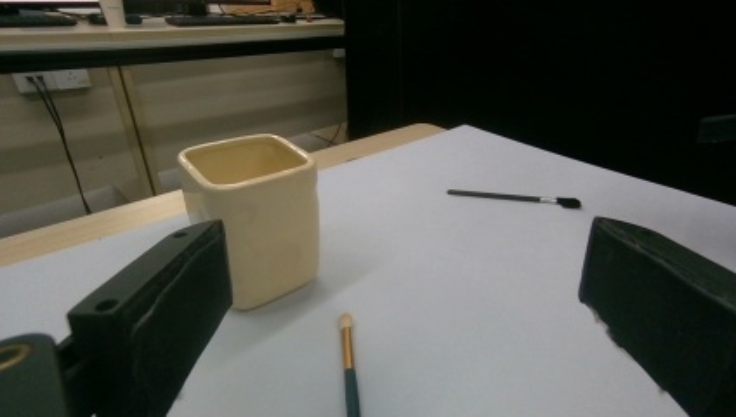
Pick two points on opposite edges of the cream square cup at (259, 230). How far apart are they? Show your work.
Real size ≈ 13.1 cm
Edges: (241, 138), (273, 300)
Apparent size = √((273 - 241)² + (300 - 138)²) = 165 px
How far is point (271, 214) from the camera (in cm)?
25.5
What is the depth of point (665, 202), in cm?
47.1
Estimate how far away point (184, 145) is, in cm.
143.4
